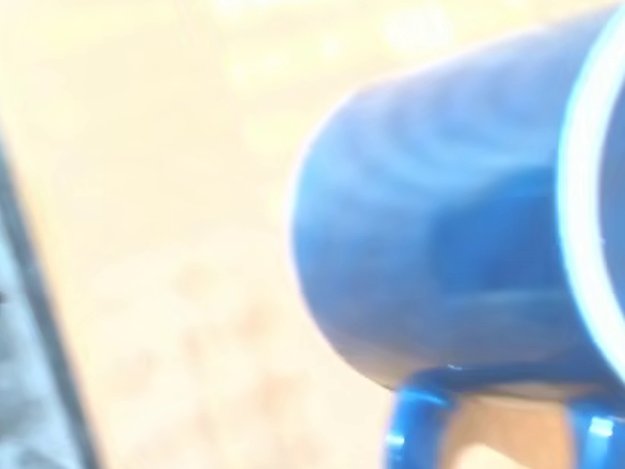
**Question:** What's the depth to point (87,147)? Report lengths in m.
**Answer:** 0.205 m.

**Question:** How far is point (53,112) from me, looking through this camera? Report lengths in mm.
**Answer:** 201 mm.

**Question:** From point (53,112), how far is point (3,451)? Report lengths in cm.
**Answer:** 11.8 cm.

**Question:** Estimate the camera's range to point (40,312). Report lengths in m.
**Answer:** 0.273 m.

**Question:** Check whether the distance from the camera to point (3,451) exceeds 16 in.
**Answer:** No.

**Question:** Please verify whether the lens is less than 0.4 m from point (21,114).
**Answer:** Yes.

